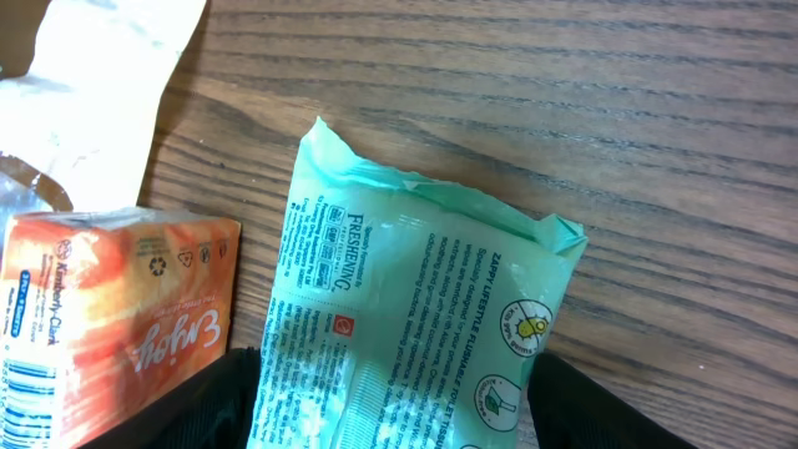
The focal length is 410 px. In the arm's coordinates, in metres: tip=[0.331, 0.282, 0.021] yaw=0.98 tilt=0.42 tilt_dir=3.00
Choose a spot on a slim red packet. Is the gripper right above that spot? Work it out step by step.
Slim red packet: at (117, 276)
Spot straight below the gripper: (398, 363)
Gap right in the image ≈ -0.059 m
Gap up in the image ≈ 0.023 m
Image right, in the arm's axes = (cos(yaw), sin(yaw)) = (cos(0.98), sin(0.98)) = (0.557, 0.830)
Image up, in the arm's axes = (-sin(yaw), cos(yaw)) = (-0.830, 0.557)
Move = gap right * image right + gap up * image up = -0.059 * (0.557, 0.830) + 0.023 * (-0.830, 0.557) = (-0.052, -0.036) m
Goal = tip + move = (0.331, 0.282) + (-0.052, -0.036) = (0.279, 0.246) m
Distance to move = sqrt((-0.052)^2 + (-0.036)^2) = 0.063 m
Lined up (within 0.02 m)? 0.063 >= 0.02, so no
